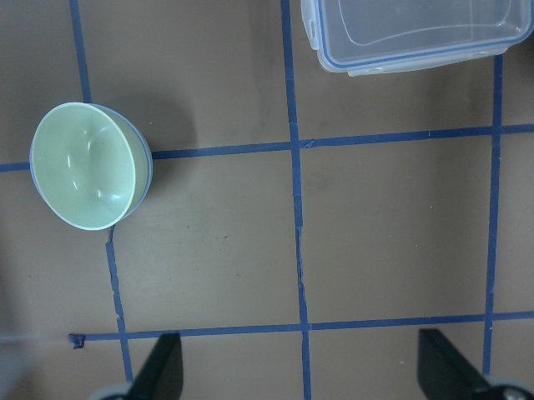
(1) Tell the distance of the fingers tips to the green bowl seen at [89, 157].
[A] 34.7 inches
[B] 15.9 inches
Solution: B
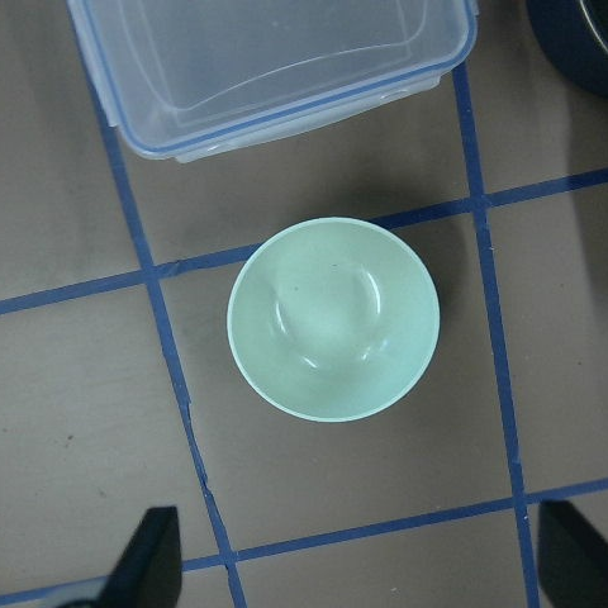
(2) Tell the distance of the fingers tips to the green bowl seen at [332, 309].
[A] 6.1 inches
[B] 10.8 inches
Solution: B
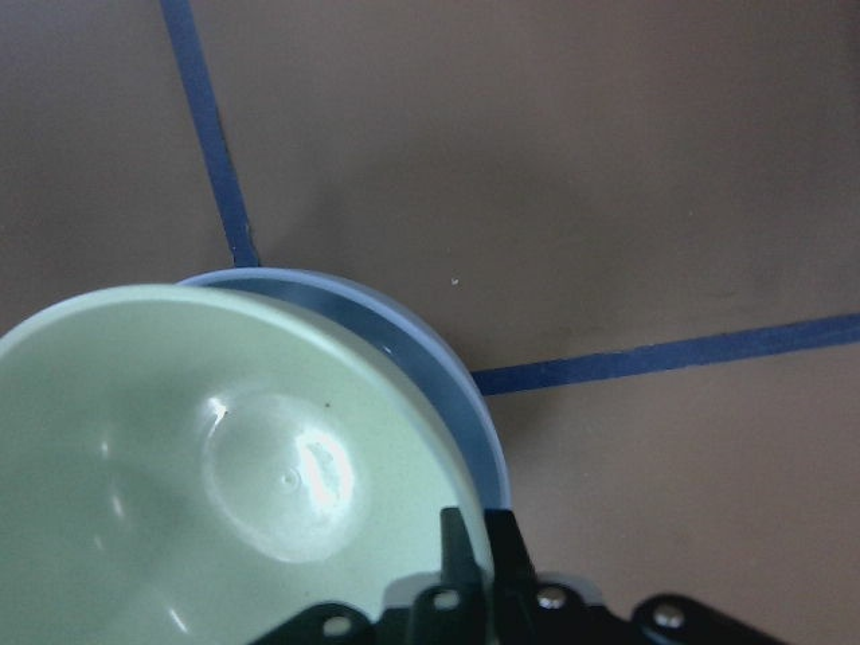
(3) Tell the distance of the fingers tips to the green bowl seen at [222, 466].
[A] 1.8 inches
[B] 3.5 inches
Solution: B
